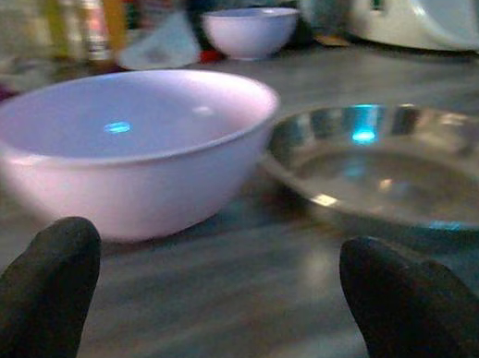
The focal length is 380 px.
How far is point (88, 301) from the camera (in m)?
0.092
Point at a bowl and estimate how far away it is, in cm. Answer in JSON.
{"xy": [246, 33], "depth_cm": 52.6}
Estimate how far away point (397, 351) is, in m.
0.075
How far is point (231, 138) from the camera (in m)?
0.142
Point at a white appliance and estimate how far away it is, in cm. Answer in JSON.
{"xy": [431, 24], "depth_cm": 48.0}
